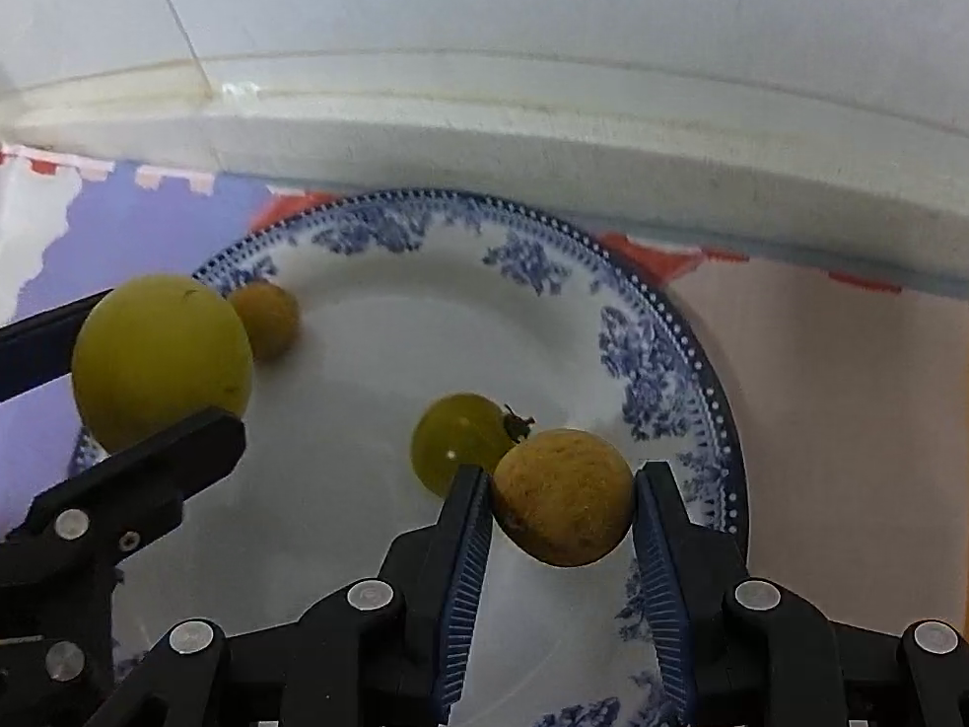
- Distance of the small rough brownish-yellow fruit at column 561, row 490 from the lens?
- 100 mm
- In this image, is the small rough brownish-yellow fruit at column 561, row 490 narrower than 40 mm? Return a boolean.
- true
